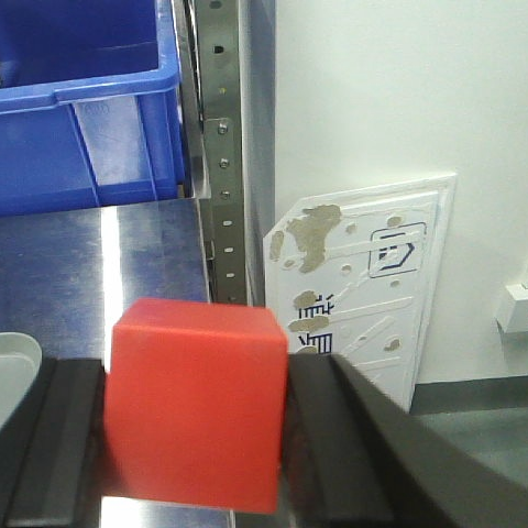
the red block broader than 4.5 cm
Answer in JSON.
Answer: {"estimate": false}
Depth estimate for the red block, please. I need it in cm. Answer in JSON.
Answer: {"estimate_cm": 9.7}
